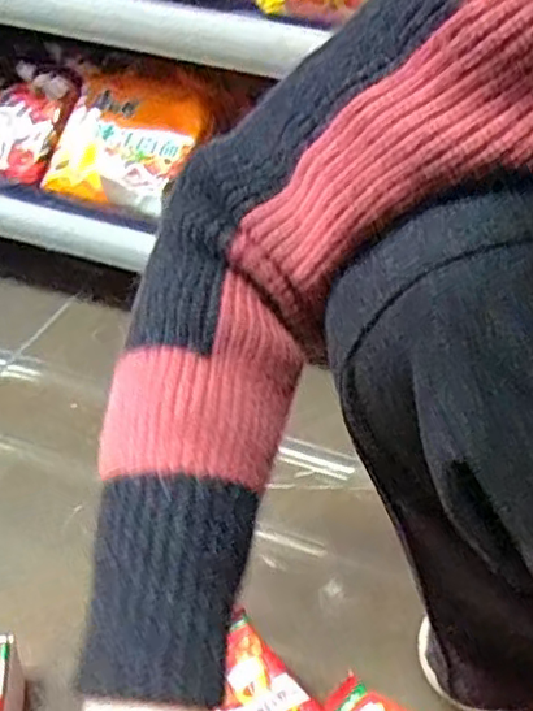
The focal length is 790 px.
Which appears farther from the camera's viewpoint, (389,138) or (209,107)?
(209,107)

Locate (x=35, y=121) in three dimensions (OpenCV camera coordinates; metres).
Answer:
(-0.219, -0.221, 0.750)

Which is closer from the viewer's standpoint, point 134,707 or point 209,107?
point 134,707

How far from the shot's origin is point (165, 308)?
12.13 inches

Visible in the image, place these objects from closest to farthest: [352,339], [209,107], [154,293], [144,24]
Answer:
[352,339] < [154,293] < [144,24] < [209,107]

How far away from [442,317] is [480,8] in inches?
3.66

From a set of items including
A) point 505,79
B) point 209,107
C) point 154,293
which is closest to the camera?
point 505,79

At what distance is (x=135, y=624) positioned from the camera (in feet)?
0.87

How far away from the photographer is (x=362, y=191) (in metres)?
0.27

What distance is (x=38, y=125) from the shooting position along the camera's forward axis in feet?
2.45

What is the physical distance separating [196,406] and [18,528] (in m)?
0.44

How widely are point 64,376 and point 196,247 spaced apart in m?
0.58

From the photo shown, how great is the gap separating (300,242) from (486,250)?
7.2 cm

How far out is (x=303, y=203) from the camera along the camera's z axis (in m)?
0.29

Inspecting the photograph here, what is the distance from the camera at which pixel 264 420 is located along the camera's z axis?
308 mm

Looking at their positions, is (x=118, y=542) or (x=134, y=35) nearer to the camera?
(x=118, y=542)

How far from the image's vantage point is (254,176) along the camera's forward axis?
300mm

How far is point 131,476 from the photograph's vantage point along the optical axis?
0.29 meters

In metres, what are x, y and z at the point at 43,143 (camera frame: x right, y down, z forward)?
(-0.212, -0.201, 0.753)

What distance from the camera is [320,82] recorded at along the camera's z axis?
279 mm

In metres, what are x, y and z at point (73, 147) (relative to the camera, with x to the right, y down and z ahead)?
(-0.180, -0.194, 0.740)

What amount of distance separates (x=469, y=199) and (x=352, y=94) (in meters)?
0.05
